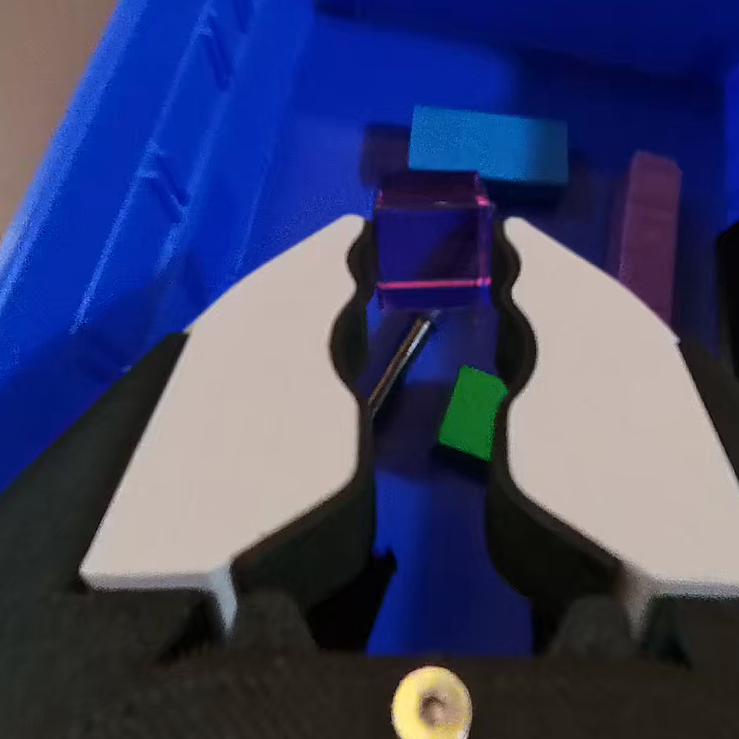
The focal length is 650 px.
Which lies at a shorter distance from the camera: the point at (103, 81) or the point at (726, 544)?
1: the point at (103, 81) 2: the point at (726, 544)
2: the point at (726, 544)
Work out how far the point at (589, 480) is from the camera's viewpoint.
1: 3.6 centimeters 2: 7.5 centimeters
2: 7.5 centimeters
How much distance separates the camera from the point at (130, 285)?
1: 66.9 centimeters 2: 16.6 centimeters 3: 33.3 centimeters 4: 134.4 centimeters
2: 16.6 centimeters
